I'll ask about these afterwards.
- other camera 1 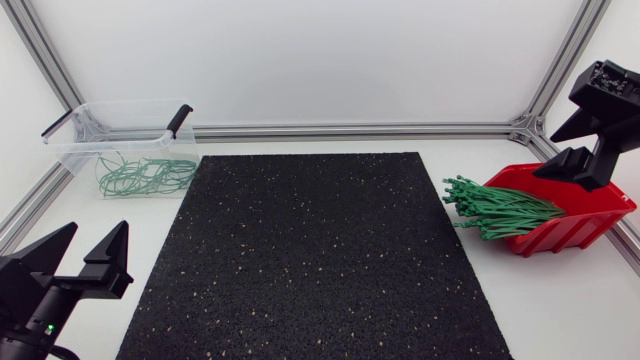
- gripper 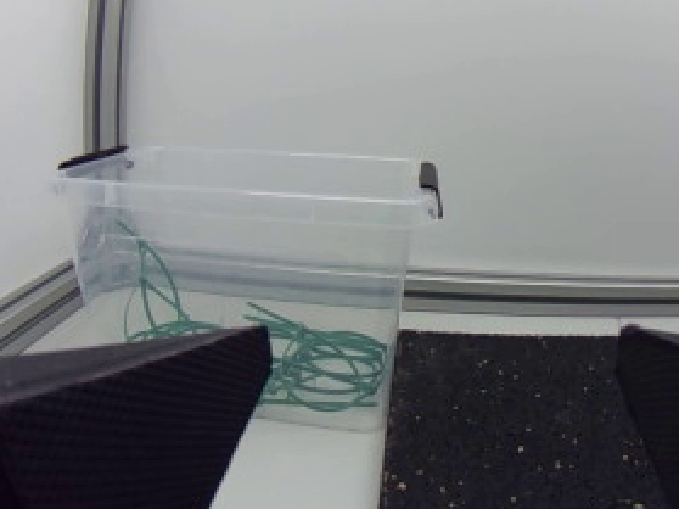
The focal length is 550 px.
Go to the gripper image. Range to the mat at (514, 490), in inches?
Roughly 12.0 inches.
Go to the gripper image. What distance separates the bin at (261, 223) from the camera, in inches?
Roughly 13.2 inches.
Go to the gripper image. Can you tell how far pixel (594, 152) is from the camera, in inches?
Roughly 22.6 inches.
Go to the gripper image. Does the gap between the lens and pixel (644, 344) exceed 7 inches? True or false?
False.
